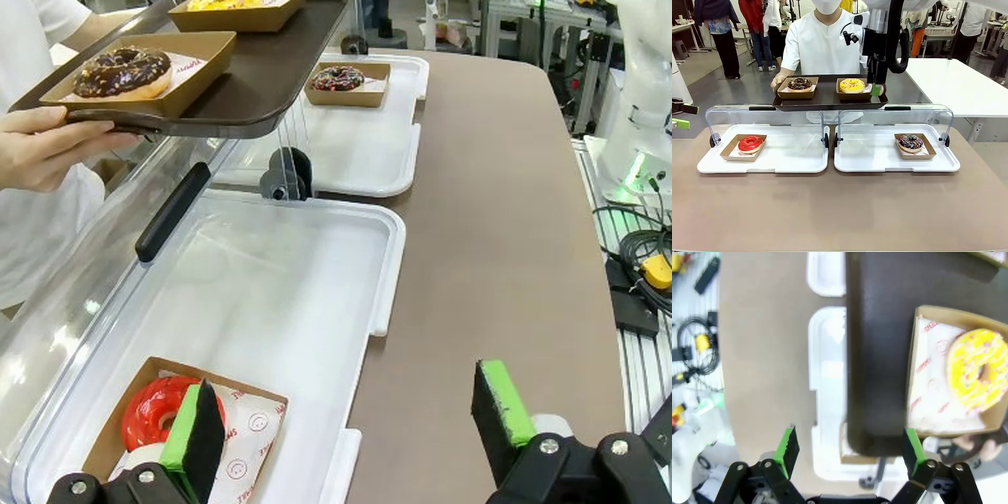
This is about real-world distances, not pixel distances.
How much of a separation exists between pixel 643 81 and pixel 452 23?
72.42 inches

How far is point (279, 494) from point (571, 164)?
2.005 ft

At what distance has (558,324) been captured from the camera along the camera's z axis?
1.501 feet

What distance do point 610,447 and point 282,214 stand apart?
51.4 centimetres

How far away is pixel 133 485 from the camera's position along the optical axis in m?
0.087

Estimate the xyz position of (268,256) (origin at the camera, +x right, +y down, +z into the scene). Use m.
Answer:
(-0.078, 0.005, 0.540)

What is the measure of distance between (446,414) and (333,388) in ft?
0.347

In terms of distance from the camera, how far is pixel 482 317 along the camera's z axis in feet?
1.548

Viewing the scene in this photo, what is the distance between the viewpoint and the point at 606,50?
75.54 inches

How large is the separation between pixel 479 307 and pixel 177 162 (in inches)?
13.03

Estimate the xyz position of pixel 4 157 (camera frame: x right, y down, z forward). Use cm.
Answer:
(-27.7, -7.9, 32.1)

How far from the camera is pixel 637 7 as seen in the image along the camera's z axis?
2.095 ft

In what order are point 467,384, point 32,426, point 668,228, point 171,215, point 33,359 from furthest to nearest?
point 668,228
point 467,384
point 171,215
point 33,359
point 32,426

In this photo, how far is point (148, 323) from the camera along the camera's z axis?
0.475 m

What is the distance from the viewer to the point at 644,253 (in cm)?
70.4

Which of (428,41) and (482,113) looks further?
(428,41)

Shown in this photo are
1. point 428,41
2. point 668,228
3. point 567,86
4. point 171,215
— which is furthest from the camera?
point 567,86

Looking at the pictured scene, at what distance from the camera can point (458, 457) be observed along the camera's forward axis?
1.207 feet

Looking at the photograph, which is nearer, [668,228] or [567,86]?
[668,228]

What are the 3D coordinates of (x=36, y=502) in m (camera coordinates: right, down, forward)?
(-0.260, 0.224, 0.314)

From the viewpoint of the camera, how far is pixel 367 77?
2.816 feet

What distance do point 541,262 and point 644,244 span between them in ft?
1.213

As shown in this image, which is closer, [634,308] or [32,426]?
[32,426]
